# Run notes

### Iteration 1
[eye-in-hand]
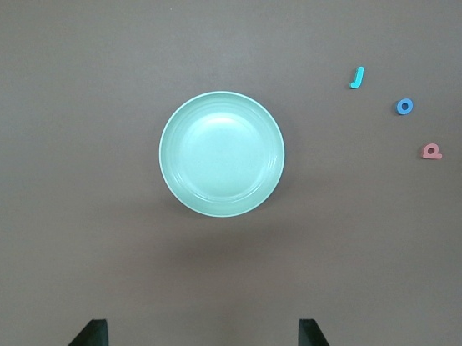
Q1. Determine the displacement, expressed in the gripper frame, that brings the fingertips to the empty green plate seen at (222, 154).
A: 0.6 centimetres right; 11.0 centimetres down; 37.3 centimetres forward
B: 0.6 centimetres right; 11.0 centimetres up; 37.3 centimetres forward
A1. B


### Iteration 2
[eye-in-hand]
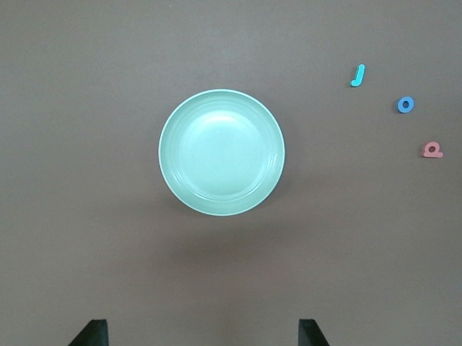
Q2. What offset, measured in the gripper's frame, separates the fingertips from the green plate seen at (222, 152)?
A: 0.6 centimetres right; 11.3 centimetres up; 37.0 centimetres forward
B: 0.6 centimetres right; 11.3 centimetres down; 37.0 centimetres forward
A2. A

